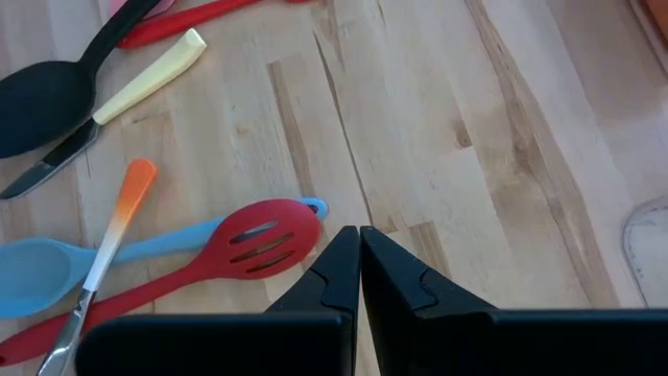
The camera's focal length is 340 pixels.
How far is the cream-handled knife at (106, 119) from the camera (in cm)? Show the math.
Physical size ~ 20.3 cm
Edge pixels: (18, 195), (201, 38)
Apparent size = sqrt((201 - 18)**2 + (195 - 38)**2) = 241 px
Distance from the camera = focal length * physical size / apparent size = 340 * 20.3 / 241 = 28.6 cm
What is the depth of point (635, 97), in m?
0.240
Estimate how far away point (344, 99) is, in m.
0.263
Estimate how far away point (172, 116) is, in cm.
27.7
